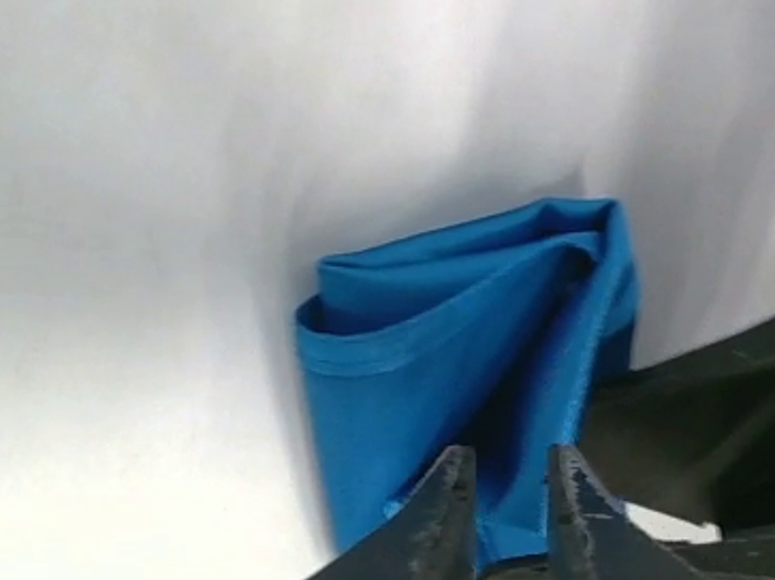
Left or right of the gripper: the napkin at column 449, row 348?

Left.

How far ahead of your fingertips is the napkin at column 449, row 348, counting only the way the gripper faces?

3.8 centimeters.

